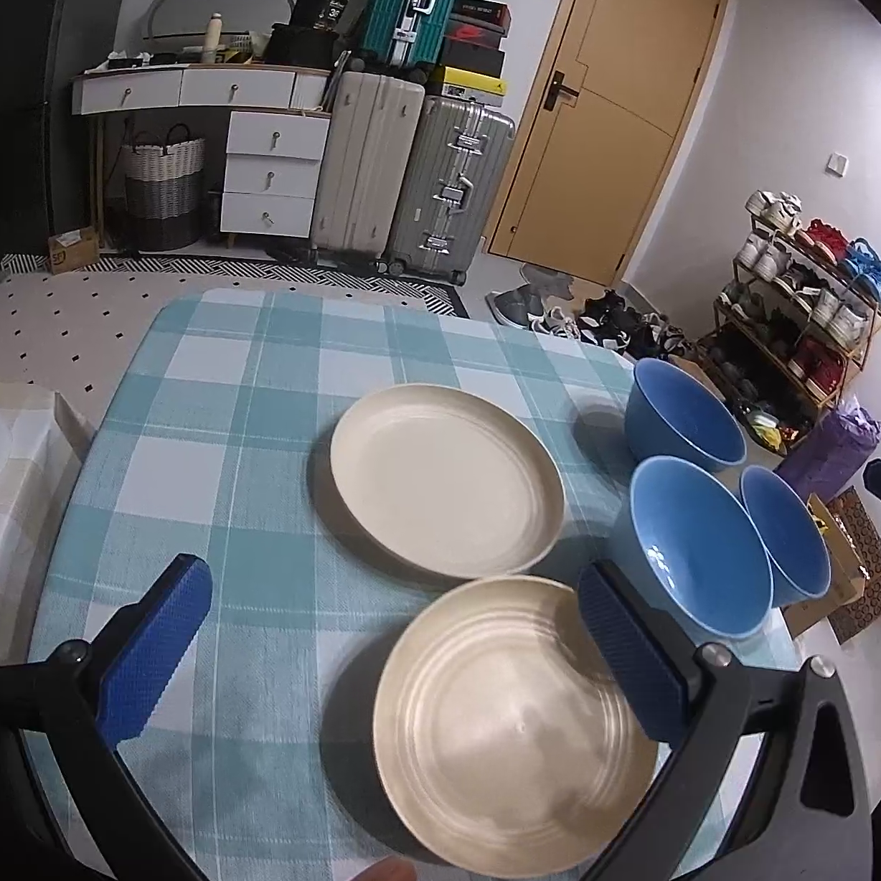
### Suppose you trimmed away the right half of the picture. Would most of the blue bowl at (705,438) remain?
No.

### With the gripper at the image centre, which of its sides is less likely to bump the blue bowl at (705,438), right or left?
Left.

